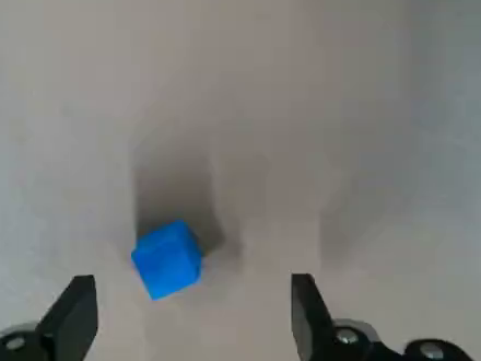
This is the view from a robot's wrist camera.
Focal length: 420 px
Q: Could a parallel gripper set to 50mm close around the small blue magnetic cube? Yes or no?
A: yes
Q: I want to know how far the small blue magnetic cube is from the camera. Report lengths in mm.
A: 156
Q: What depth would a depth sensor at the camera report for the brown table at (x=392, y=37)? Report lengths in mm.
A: 161
